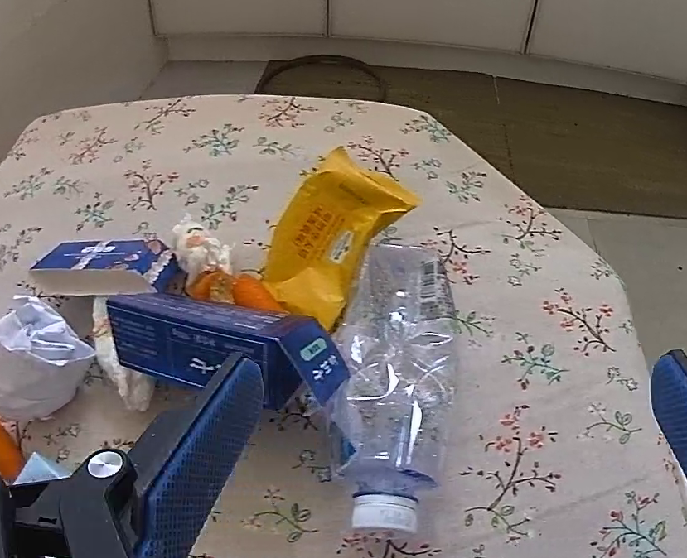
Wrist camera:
Q1. Is the spot at 73,278 at less than 200 mm from the camera?
A1. Nope

Q2. Is the spot at 590,60 at less than 620 mm from the camera?
A2. Nope

Q3. Is the crushed bottle located at 397,367 at less than 200 mm from the camera?
A3. Nope

Q4. Is the spot at 129,370 at less than 600 mm from the camera?
A4. Yep

Q5. Is the spot at 533,328 at less than 180 mm from the camera?
A5. Nope

Q6. Is the spot at 618,233 at less than 1000 mm from the camera?
A6. Yep

